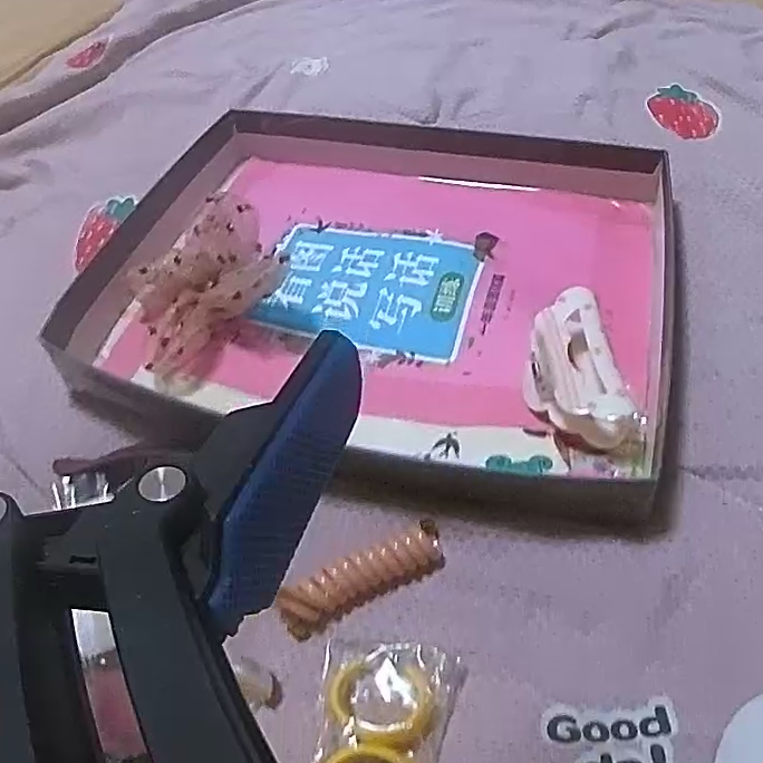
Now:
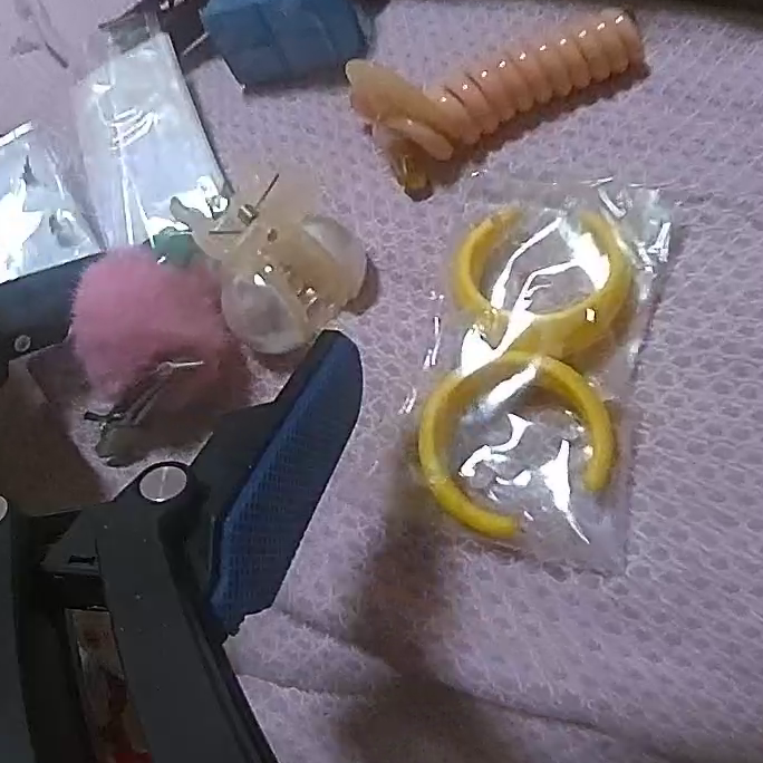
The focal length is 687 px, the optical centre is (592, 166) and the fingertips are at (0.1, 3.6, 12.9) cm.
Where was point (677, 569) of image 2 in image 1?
out of view
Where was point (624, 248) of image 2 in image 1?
[427, 689]
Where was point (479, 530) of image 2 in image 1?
out of view
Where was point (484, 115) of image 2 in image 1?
[337, 596]
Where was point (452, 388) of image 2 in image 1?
[334, 762]
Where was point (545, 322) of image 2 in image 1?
[383, 731]
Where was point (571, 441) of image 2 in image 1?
out of view
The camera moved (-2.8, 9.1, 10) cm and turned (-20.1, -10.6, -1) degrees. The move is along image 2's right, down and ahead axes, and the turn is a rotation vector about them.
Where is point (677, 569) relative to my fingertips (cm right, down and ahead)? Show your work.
Same point in image 1: out of view, so can't triangulate
Estimated depth ≈ 11.6 cm
Right of the camera ≈ 1.7 cm
Down from the camera ≈ 7.8 cm
From the fingertips = (right, down, depth) - fingertips = (1.7, 7.8, 11.6) - (0.1, 3.6, 12.9) = (1.6, 4.2, -1.3) cm
Between the fingers? no
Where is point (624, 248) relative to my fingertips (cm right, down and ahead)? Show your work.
Same point in image 1: (427, 689)
Lens distortion: too large to triangulate
Estimated depth ≈ 14.6 cm
Right of the camera = (x - centre x) · depth / focal length = (624 - 592) · 14.6 / 687 = 0.7 cm
Down from the camera = (y - centre y) · depth / focal length = (248 - 166) · 14.6 / 687 = 1.7 cm
From the fingertips = (right, down, depth) - fingertips = (0.7, 1.7, 14.6) - (0.1, 3.6, 12.9) = (0.6, -1.9, 1.7) cm
Between the fingers? no
